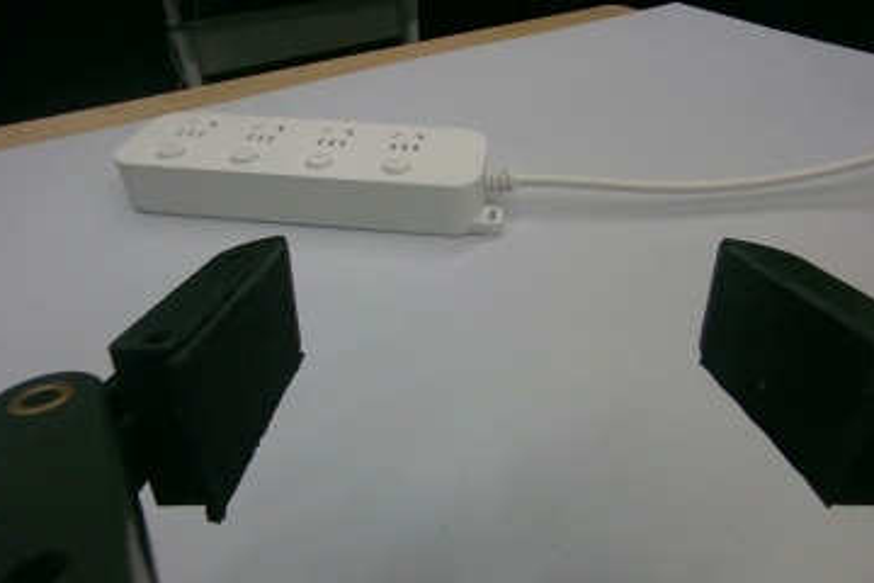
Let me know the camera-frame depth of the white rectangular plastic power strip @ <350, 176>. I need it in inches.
10.7 in
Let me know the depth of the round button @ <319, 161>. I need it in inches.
10.9 in
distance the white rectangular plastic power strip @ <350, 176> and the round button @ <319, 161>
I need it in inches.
0.9 in
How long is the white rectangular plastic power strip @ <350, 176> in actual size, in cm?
19.6 cm
